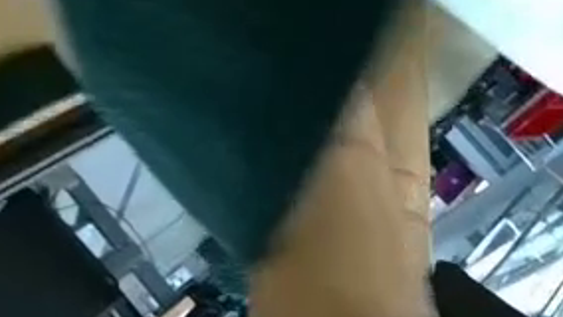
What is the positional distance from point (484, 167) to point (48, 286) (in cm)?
401.9

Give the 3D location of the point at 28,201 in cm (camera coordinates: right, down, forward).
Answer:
(-90.0, 15.4, 233.7)

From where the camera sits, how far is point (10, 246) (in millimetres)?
2213

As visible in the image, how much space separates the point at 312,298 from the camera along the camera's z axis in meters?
0.080

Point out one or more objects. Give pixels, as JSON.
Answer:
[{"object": "pale wooden handle", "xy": [339, 244]}]

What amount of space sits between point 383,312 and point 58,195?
2624mm

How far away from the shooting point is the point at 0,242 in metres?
2.214

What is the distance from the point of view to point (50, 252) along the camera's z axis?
223.6cm

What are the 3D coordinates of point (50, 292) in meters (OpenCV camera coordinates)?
(-0.763, 0.445, 2.154)

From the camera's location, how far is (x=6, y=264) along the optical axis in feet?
7.123

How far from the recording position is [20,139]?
0.353m

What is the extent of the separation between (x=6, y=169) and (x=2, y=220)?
2.090m

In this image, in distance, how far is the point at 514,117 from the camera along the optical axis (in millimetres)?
4815

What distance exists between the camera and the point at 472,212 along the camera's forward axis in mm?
5420
